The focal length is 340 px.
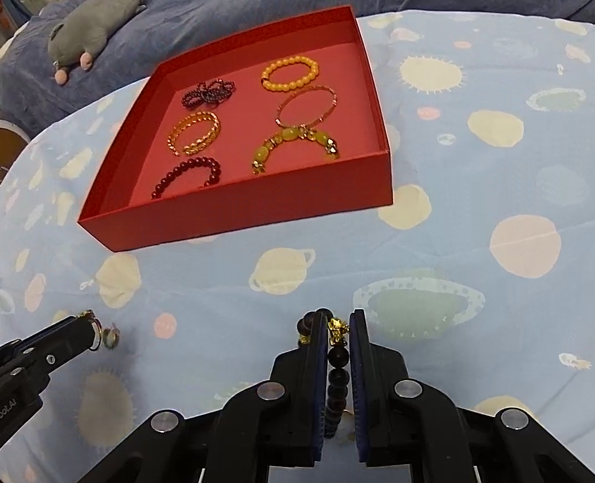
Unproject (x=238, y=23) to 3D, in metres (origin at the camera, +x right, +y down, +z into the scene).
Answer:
(-0.162, -0.539, 0.726)

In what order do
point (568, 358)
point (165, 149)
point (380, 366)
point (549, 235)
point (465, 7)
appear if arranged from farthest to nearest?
point (465, 7) > point (165, 149) > point (549, 235) > point (568, 358) > point (380, 366)

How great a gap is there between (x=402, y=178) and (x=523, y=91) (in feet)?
0.512

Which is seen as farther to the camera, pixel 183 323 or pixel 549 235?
pixel 183 323

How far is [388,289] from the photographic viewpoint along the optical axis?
18.9cm

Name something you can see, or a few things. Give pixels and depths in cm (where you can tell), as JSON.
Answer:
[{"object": "dark bead bracelet", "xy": [337, 365]}, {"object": "red box", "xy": [248, 221], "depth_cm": 23.3}, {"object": "earring", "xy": [98, 333], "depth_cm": 17.6}]

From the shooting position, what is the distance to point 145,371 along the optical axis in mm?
210

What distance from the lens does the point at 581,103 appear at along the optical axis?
21.0 cm

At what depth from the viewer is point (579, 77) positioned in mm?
226

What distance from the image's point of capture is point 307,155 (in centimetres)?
26.2

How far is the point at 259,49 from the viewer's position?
1.141 ft

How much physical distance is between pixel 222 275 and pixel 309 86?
20.1cm

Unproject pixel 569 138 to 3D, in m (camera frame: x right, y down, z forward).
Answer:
(0.211, -0.082, 0.198)

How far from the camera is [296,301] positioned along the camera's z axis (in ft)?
0.666

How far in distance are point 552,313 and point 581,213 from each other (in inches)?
3.05

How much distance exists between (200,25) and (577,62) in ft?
2.750

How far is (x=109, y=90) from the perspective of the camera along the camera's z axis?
0.874 meters

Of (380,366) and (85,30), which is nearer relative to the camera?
(380,366)
